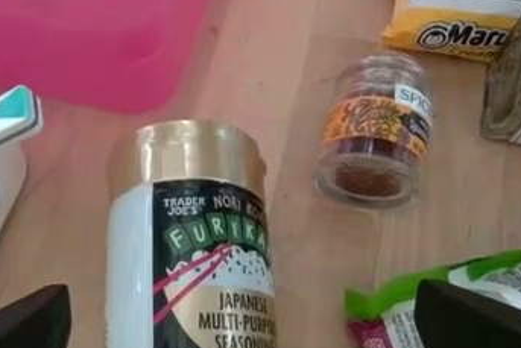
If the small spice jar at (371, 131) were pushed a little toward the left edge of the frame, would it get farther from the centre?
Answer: No
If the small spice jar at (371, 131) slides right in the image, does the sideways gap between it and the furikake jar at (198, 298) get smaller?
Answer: No
